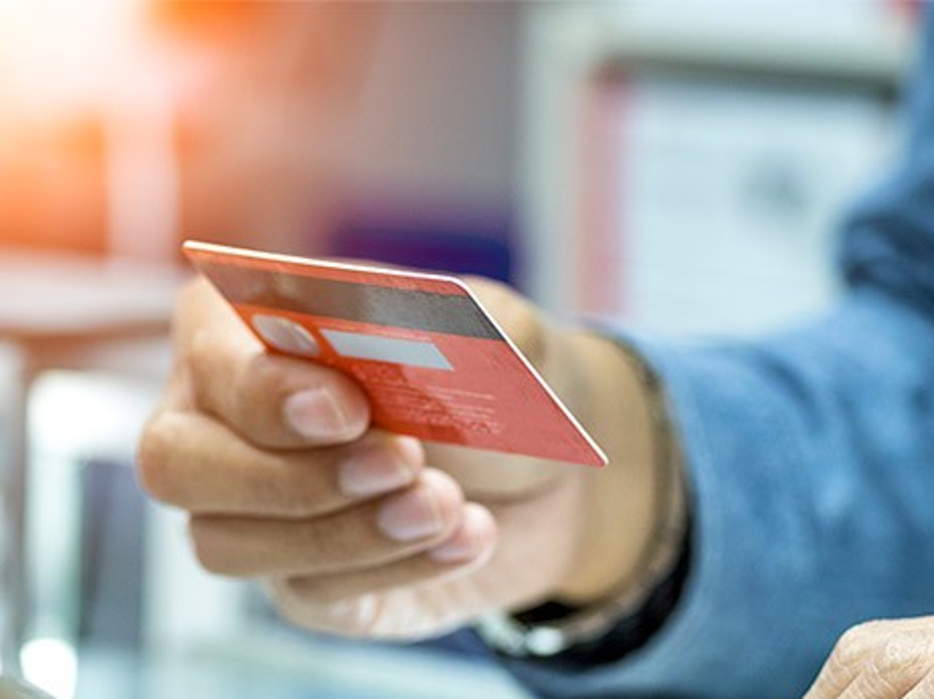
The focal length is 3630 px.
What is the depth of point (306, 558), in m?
0.908
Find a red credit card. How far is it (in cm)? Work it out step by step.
Location: (403, 350)
Endpoints: (189, 241), (605, 459)
Span in pixels = sqrt((605 - 189)**2 + (459 - 241)**2) = 470 px
True span ~ 10.0 cm
Distance from the camera = focal length * true span / span in pixels = 3630 * 10.0 / 470 = 77.2 cm
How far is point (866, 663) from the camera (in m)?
0.722
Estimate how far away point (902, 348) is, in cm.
108.0
